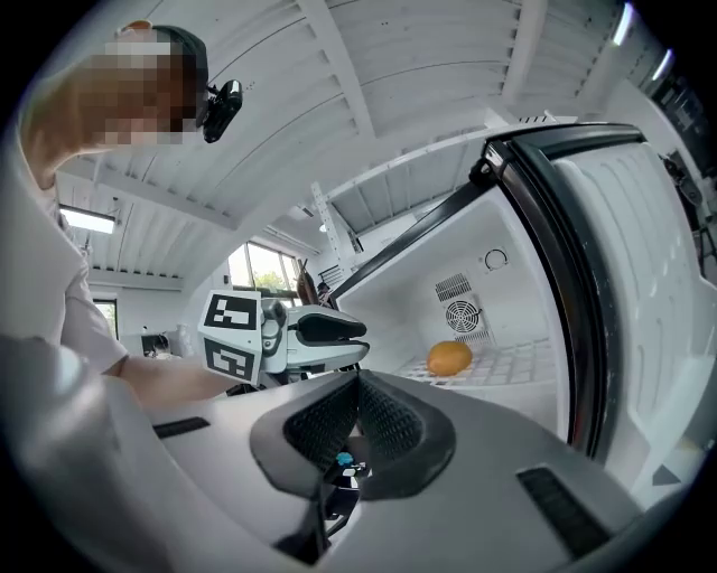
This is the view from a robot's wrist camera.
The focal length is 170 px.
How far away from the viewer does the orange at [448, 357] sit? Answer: About 27.8 centimeters.
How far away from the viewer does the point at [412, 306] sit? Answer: About 47.9 centimeters.
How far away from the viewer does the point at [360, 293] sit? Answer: About 38.7 centimeters.
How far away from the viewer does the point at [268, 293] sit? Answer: About 462.3 centimeters.
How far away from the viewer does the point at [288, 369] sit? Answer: About 16.7 centimeters.
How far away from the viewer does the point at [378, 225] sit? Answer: About 137.9 centimeters.
